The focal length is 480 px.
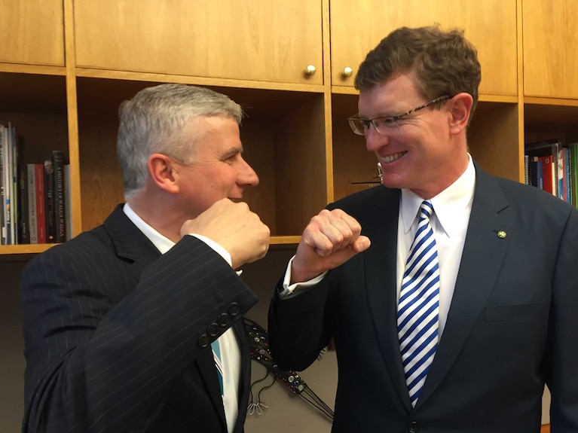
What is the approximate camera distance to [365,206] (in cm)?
124

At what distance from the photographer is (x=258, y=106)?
5.69 feet

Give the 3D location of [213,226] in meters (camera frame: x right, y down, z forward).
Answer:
(-0.13, 0.02, 0.81)

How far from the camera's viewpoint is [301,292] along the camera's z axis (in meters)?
1.03

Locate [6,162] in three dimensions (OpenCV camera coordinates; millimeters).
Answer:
(-822, -158, 1396)

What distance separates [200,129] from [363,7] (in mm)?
843

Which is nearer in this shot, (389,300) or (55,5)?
(389,300)

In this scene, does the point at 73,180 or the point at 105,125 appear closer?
the point at 73,180

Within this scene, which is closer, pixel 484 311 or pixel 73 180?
pixel 484 311

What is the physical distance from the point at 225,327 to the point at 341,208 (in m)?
0.63

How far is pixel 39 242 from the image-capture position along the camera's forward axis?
1414 mm

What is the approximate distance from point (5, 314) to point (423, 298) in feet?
4.78

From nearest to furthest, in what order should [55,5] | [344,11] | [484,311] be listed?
[484,311] → [55,5] → [344,11]

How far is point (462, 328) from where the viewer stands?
39.2 inches

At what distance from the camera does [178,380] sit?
0.90m

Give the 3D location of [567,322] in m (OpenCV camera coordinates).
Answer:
(0.60, 0.23, 1.04)

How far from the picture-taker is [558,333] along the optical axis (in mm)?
1047

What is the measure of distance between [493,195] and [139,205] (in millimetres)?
824

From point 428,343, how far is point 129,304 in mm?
638

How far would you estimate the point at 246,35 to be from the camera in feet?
4.85

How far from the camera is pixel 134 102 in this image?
3.61 ft

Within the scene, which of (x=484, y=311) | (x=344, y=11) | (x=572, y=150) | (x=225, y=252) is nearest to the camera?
(x=225, y=252)

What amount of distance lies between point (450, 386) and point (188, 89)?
864 mm
